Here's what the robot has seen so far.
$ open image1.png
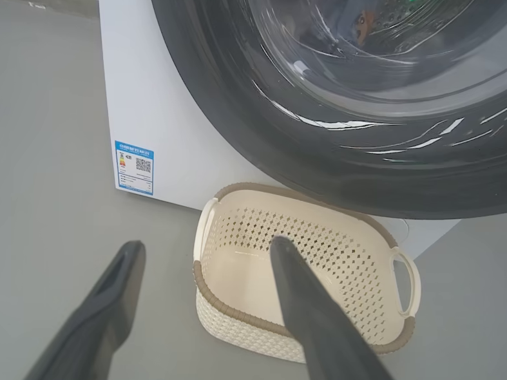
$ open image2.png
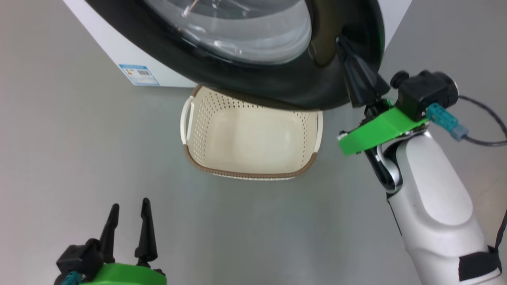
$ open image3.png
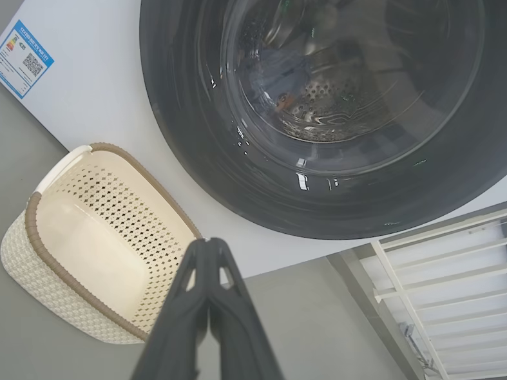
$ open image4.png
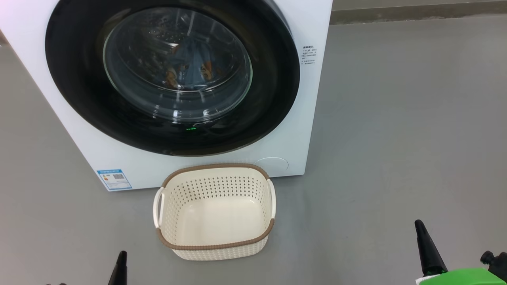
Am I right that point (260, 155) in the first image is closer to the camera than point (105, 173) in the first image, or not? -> yes
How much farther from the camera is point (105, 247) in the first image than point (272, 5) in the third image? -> 11.4 cm
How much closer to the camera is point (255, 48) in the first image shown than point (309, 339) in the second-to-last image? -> 72.1 cm
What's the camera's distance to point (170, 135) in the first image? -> 46.1 cm
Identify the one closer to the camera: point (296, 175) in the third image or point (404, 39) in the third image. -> point (404, 39) in the third image
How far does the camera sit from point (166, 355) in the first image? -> 41.0 cm
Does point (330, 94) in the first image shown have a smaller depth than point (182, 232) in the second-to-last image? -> yes
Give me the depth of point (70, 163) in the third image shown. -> 39.4 cm
